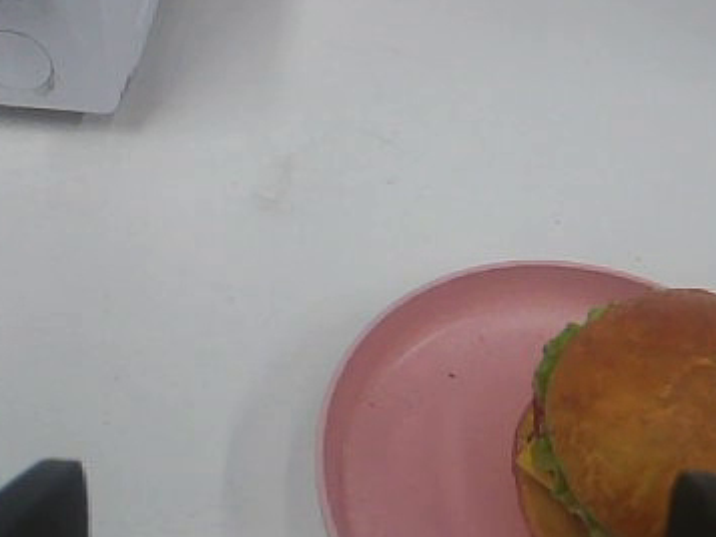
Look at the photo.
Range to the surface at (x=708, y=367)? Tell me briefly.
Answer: The depth is 31.6 centimeters.
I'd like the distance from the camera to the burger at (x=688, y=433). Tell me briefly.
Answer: The camera is 30.4 centimeters from the burger at (x=688, y=433).
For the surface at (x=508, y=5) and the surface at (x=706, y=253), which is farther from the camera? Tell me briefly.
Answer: The surface at (x=508, y=5) is more distant.
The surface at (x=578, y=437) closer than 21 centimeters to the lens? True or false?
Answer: false
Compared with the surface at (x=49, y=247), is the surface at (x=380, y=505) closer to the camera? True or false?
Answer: true
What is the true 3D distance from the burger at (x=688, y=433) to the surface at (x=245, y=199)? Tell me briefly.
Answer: Roughly 26.8 centimeters in a straight line.
